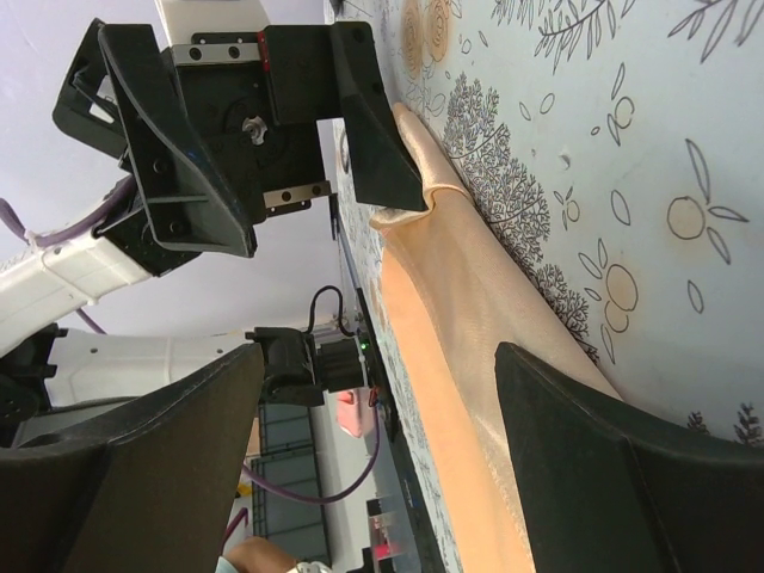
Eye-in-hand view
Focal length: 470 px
end effector to the cloth at (457, 295) axial (cm) = 4.1
lateral correction for the cloth at (457, 295) (cm) = 3.2 right
